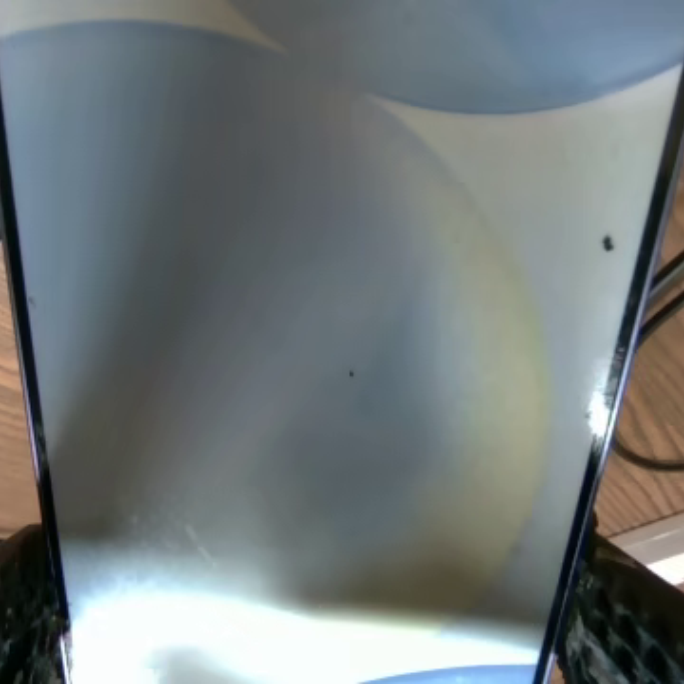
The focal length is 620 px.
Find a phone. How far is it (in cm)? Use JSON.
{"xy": [339, 189], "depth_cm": 7.0}
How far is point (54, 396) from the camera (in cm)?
8.0
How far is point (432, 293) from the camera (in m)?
0.07
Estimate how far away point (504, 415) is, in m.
0.08
